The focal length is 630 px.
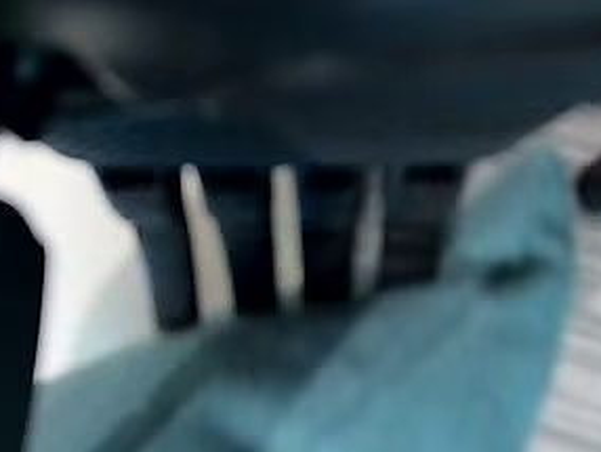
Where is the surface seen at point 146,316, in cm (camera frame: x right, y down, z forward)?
(-4.8, 2.8, 19.6)

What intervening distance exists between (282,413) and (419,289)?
5.0 cm

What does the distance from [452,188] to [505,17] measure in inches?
2.85

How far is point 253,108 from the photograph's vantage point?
6.7 cm

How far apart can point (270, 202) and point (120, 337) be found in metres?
0.094

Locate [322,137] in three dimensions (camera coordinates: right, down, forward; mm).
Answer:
(3, -10, 74)

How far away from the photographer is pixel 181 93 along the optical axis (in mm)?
64

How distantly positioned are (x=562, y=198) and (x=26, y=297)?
0.161 meters

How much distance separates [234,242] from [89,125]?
5.8 cm

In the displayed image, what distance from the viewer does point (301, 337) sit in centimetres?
14.9

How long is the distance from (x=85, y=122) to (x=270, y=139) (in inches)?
0.91

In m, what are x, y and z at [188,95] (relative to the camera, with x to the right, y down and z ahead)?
(-0.011, -0.013, 0.064)

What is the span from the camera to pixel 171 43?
57 mm

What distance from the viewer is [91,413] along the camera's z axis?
143 mm

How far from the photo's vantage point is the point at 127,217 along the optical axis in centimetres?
13.2

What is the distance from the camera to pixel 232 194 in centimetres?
12.4

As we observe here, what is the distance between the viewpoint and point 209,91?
0.207 ft

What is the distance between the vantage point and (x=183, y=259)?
0.476 feet
